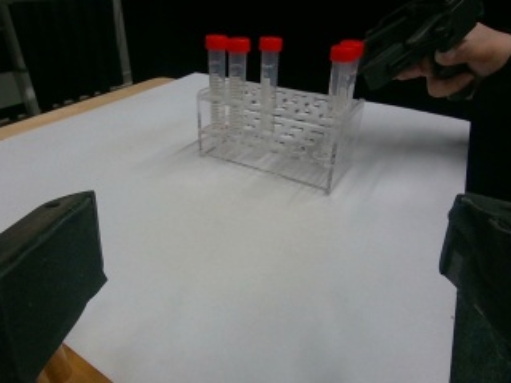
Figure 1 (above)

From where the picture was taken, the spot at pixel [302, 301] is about 23 cm away.
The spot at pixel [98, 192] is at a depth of 32 cm.
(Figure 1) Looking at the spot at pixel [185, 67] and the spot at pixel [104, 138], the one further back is the spot at pixel [185, 67].
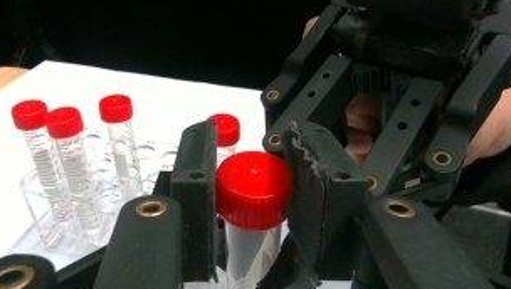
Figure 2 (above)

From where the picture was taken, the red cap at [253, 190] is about 9 cm away.
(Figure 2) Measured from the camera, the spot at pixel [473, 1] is 12 cm away.
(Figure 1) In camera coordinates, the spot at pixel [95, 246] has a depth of 8 cm.
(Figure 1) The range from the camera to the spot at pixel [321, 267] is 25 cm.
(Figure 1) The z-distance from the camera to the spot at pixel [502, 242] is 7 cm.
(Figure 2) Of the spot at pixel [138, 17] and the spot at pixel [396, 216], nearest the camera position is the spot at pixel [396, 216].
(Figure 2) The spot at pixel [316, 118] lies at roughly 15 cm from the camera.
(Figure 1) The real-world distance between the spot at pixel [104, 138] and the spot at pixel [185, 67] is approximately 111 cm.
